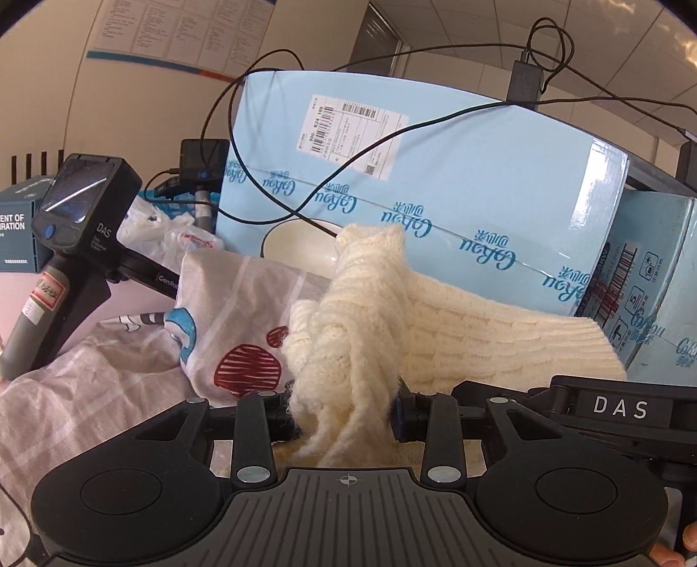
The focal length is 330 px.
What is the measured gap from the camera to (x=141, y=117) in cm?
125.4

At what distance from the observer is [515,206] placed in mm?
257

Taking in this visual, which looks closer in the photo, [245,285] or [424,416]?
[424,416]

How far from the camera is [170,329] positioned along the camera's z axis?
0.623ft

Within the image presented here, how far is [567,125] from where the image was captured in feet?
0.687

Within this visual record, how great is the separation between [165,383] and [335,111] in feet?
1.031

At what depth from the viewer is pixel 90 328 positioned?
200 mm

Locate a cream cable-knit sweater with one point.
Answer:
(439, 332)

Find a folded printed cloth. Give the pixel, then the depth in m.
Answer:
[235, 313], 0.203 m

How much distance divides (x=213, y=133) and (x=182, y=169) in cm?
168.6

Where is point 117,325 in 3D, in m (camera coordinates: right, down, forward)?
(-0.175, 0.019, 0.198)

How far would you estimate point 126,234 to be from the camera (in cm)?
32.8

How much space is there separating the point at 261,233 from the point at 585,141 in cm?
38.9

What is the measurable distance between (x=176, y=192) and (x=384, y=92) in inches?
15.13

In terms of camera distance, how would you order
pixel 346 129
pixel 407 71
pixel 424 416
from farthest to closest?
pixel 407 71, pixel 346 129, pixel 424 416

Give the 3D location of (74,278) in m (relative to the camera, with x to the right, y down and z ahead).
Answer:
(-0.208, -0.016, 0.180)

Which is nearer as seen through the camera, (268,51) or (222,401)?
(222,401)

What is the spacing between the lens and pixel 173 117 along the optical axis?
144.0 cm

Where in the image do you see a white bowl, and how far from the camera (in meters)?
(300, 244), 0.316 meters

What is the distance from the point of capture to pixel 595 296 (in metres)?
0.320
